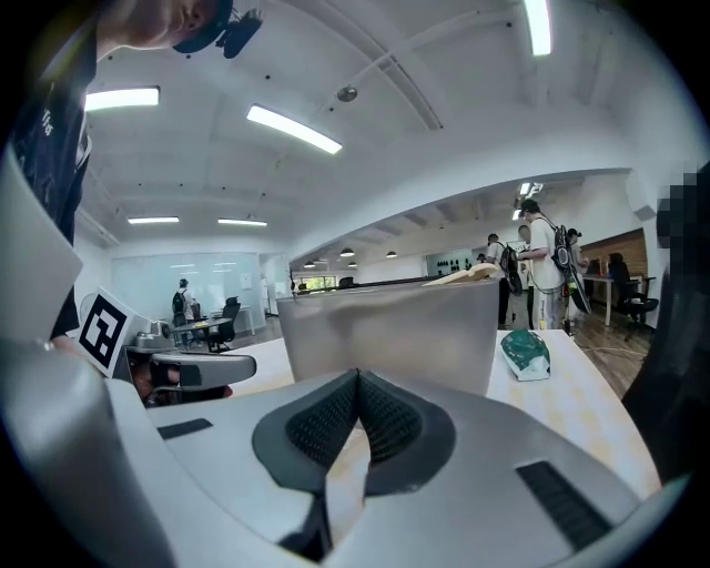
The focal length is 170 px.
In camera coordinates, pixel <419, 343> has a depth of 0.19 meters.
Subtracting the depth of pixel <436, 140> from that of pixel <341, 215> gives 1.90 meters.
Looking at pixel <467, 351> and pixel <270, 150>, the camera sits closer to pixel <467, 351>.
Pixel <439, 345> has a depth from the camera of 0.18 meters.
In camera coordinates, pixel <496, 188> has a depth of 2.04 meters.
